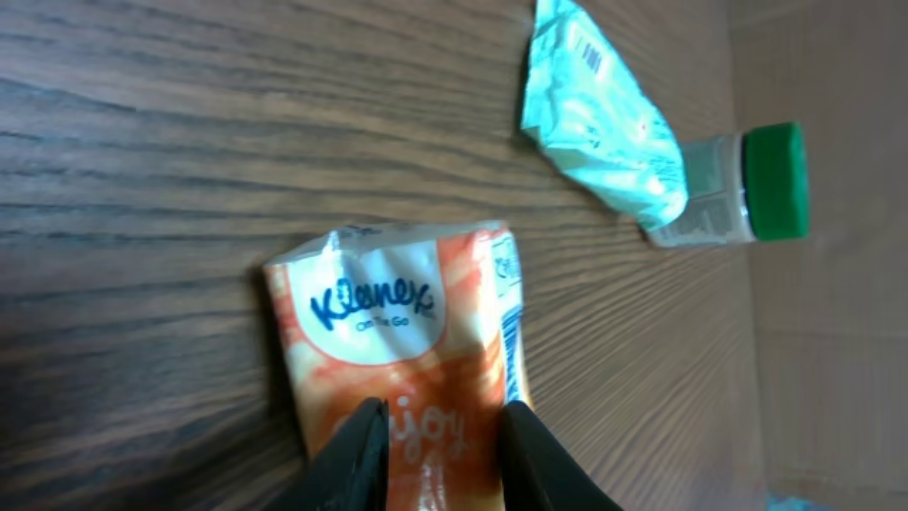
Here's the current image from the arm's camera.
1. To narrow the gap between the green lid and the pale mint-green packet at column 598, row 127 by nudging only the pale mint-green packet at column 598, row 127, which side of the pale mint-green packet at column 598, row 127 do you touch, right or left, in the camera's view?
left
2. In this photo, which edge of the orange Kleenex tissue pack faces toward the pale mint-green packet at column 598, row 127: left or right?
right
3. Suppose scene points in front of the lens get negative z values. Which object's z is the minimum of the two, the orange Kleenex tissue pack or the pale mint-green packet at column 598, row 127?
the pale mint-green packet
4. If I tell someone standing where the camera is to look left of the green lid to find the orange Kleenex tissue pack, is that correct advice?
yes
